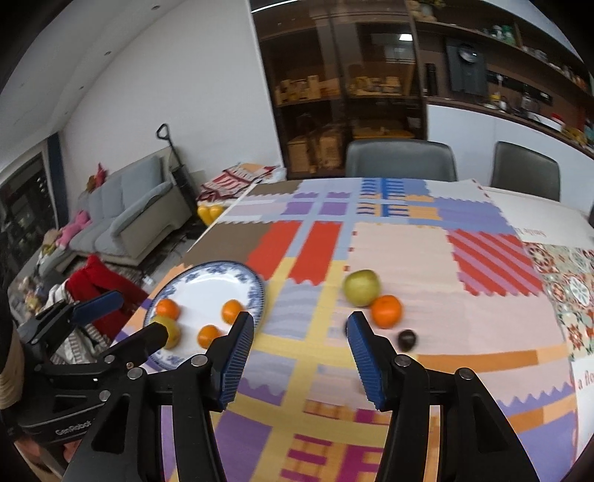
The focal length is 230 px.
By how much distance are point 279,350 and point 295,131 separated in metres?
1.38

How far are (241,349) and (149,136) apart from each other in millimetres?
2567

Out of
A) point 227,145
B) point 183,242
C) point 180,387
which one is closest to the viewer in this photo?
point 180,387

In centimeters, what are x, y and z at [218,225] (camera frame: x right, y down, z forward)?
(-21.3, -7.9, 56.3)

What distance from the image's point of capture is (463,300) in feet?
0.87

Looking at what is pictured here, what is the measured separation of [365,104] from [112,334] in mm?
1571

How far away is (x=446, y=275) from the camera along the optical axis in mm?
309

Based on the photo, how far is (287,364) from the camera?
0.25m

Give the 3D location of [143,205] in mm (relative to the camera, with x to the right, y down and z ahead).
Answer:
(-1302, -418, 1548)

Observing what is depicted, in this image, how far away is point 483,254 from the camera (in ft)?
1.06

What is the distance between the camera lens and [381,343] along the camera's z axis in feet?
0.30

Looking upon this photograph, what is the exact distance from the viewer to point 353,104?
1.11 metres

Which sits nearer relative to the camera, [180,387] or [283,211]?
[180,387]

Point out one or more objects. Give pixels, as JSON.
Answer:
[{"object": "pear", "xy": [171, 331]}]

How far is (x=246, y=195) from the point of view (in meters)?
0.69

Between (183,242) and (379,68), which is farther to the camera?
(183,242)

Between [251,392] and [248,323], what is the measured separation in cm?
16.9

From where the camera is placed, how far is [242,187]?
4.640ft
